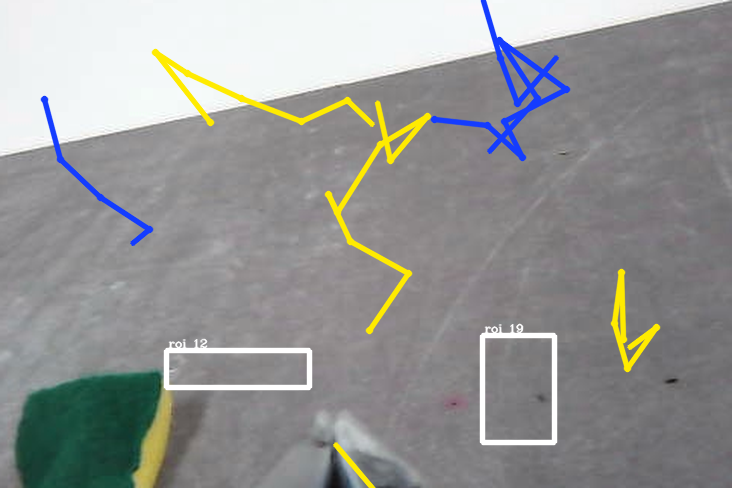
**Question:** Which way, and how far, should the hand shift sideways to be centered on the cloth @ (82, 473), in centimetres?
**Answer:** 10.1 centimeters to the left, more or less.

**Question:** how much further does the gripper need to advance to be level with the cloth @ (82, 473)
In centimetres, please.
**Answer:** 11.7 centimeters.

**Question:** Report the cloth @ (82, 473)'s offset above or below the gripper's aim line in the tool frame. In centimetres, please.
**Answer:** Around 9.1 centimeters down, I think.

